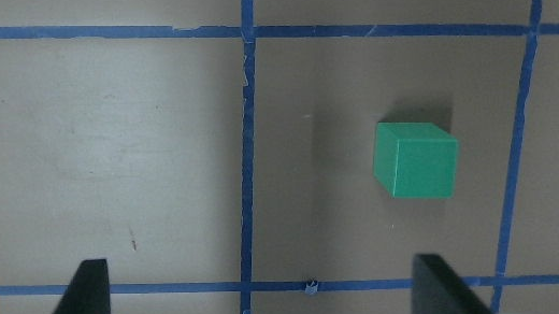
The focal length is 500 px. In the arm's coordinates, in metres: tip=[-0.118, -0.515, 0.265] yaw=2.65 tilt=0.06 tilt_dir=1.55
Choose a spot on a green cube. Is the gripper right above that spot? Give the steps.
Green cube: pixel (414, 162)
Where the gripper would land: (225, 102)
Gap right in the image ≈ 0.146 m
Gap up in the image ≈ -0.042 m
Image right, in the arm's axes = (cos(yaw), sin(yaw)) = (cos(2.65), sin(2.65)) = (-0.882, 0.472)
Image up, in the arm's axes = (-sin(yaw), cos(yaw)) = (-0.472, -0.882)
Move = gap right * image right + gap up * image up = 0.146 * (-0.882, 0.472) + (-0.042) * (-0.472, -0.882) = (-0.109, 0.106) m
New position = tip + move = (-0.118, -0.515) + (-0.109, 0.106) = (-0.227, -0.409) m
Length of the move = sqrt((-0.109)^2 + 0.106^2) = 0.152 m
Lined up (within 0.02 m)? 0.152 >= 0.02, so no
